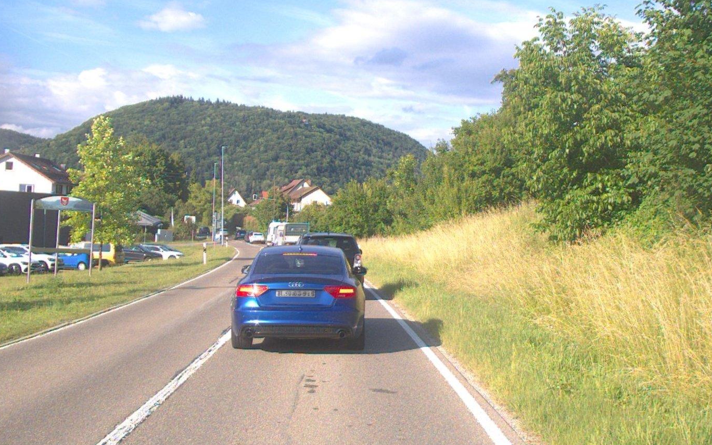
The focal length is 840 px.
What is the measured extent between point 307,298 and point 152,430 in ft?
14.1

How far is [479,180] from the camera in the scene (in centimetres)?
5103

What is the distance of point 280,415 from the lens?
286 inches

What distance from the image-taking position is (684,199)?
59.4 feet

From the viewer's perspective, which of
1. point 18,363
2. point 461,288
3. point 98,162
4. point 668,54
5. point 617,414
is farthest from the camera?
point 98,162

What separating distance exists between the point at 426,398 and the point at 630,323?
10.2ft

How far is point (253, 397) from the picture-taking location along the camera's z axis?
8.04 metres

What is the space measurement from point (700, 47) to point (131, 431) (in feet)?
40.2

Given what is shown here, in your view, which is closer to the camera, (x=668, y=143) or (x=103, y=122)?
(x=668, y=143)

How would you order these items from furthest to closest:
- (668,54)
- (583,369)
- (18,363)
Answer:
1. (668,54)
2. (18,363)
3. (583,369)

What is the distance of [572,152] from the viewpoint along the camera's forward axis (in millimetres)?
22315

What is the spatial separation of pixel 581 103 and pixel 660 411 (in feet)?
50.0

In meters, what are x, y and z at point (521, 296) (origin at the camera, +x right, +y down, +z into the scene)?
(3.03, 1.30, 15.32)

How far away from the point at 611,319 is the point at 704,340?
1.69 meters

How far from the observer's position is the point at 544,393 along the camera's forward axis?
24.5 ft

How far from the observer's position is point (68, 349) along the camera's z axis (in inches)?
445

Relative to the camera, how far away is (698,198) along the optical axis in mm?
17086

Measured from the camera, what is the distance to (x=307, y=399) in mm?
7890

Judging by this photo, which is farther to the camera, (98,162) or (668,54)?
(98,162)

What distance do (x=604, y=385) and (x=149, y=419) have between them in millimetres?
4102

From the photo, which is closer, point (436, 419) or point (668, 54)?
point (436, 419)

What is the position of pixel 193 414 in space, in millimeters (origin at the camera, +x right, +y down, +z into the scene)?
(-1383, 1561, 7210)

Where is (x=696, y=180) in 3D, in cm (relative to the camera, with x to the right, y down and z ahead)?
(584, -69, 1425)
